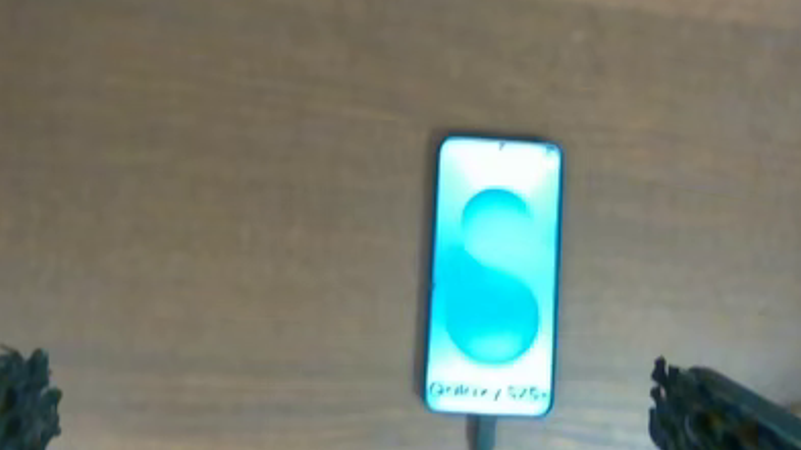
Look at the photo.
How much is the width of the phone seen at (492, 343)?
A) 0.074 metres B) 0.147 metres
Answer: A
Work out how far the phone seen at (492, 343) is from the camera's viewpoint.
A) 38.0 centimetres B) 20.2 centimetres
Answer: A
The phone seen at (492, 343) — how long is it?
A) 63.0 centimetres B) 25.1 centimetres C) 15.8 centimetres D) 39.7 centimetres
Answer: C
